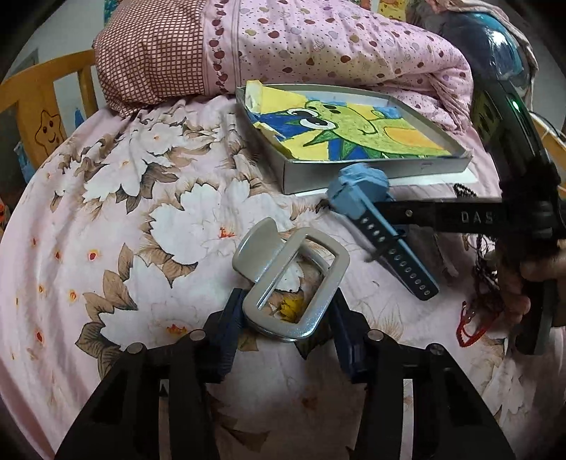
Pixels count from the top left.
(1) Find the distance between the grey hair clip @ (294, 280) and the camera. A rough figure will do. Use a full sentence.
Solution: Measured from the camera, the grey hair clip @ (294, 280) is 13 cm away.
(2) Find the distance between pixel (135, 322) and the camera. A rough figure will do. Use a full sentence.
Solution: Measured from the camera, pixel (135, 322) is 10 cm away.
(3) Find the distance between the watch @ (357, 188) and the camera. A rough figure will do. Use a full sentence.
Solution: Measured from the camera, the watch @ (357, 188) is 15 cm away.
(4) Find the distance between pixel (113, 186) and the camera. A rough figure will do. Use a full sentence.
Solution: Measured from the camera, pixel (113, 186) is 17 cm away.
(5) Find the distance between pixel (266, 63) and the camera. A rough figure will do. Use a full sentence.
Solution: Measured from the camera, pixel (266, 63) is 30 cm away.
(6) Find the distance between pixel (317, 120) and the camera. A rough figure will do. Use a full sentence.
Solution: Measured from the camera, pixel (317, 120) is 30 cm away.
